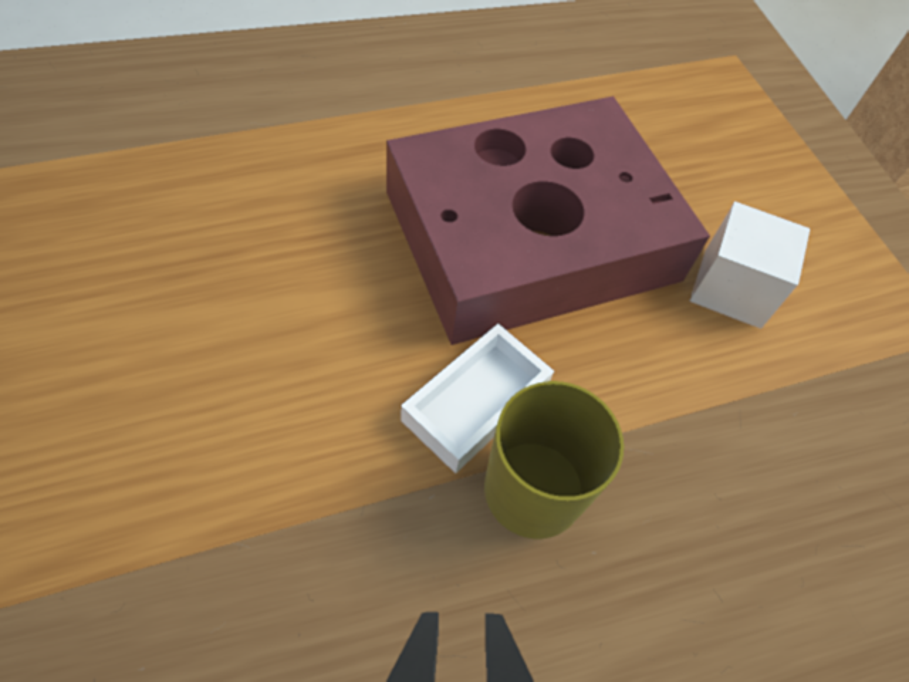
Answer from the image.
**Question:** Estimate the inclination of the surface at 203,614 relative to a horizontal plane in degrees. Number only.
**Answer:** 0

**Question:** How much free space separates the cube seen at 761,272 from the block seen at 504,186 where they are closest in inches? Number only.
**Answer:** 0.3

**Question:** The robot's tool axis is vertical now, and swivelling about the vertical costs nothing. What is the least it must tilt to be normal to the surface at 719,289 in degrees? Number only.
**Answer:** 90

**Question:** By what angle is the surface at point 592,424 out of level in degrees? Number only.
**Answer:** 88

